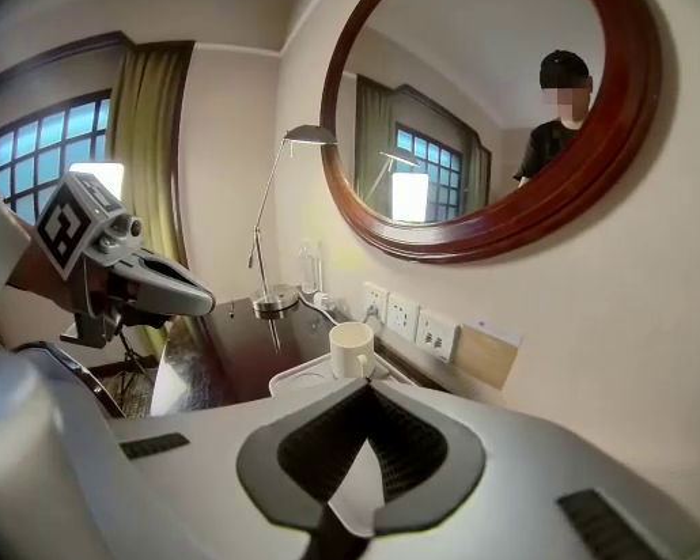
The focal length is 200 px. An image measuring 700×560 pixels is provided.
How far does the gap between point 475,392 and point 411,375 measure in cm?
13.8

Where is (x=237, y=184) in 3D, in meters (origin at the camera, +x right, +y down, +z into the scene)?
(-0.693, -0.573, 1.100)

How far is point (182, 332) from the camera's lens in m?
0.563

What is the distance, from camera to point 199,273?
1.124m

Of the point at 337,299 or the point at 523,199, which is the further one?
the point at 337,299

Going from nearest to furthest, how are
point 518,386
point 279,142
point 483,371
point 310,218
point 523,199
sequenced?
point 523,199, point 518,386, point 483,371, point 310,218, point 279,142

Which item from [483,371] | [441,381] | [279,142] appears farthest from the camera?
[279,142]

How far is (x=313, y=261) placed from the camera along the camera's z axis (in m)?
0.806

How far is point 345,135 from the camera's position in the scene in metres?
0.508

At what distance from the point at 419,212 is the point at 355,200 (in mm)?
211

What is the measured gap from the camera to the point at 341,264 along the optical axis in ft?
2.159

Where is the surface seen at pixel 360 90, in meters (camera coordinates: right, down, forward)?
(0.019, -0.499, 0.419)

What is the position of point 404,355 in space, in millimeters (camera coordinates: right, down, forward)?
(130, 184, 469)

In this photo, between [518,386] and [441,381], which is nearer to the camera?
[518,386]

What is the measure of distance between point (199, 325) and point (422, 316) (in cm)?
69.2

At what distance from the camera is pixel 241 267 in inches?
49.35

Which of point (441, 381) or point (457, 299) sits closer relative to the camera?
point (457, 299)

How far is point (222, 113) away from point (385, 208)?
1286 millimetres

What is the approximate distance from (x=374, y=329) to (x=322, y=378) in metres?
0.222

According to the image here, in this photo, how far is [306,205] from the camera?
835 millimetres

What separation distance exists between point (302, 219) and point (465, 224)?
0.766 metres

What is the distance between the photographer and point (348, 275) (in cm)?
63.3

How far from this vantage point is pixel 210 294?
198 millimetres
